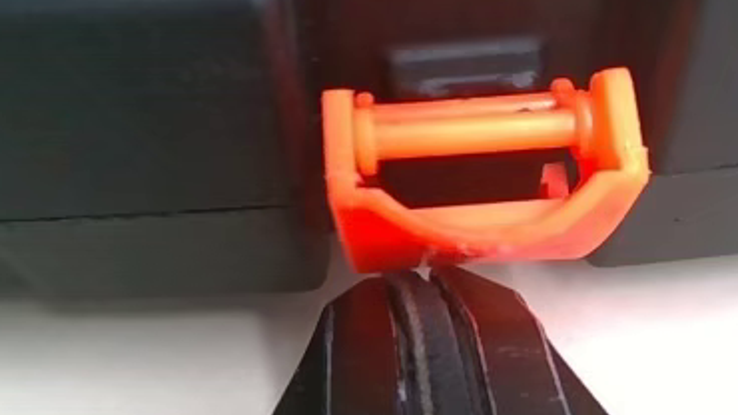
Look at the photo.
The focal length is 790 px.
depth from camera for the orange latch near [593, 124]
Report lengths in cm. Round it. It's about 7 cm away.
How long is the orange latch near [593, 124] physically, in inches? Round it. 1 in, roughly.
